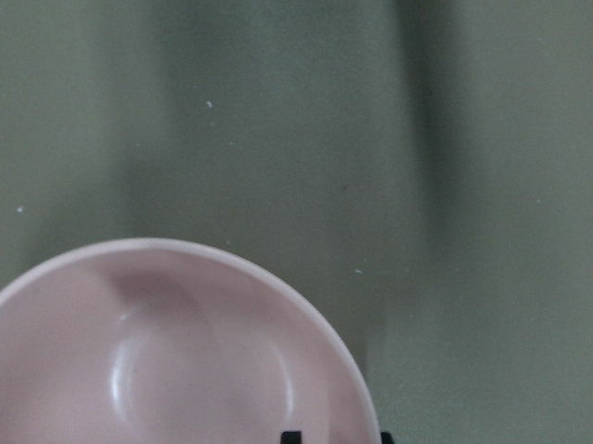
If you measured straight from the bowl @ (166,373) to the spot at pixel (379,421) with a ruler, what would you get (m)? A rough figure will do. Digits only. 0.09
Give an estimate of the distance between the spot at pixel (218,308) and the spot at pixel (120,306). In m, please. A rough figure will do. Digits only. 0.04
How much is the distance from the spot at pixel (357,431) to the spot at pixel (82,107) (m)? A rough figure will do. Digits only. 0.17
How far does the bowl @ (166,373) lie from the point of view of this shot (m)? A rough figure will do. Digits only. 0.18
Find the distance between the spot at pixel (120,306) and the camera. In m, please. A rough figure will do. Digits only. 0.17
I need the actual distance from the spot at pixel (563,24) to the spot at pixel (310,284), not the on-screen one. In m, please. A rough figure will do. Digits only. 0.15
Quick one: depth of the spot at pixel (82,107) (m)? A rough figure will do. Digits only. 0.18
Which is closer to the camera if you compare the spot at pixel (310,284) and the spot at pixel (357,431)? spot at pixel (357,431)
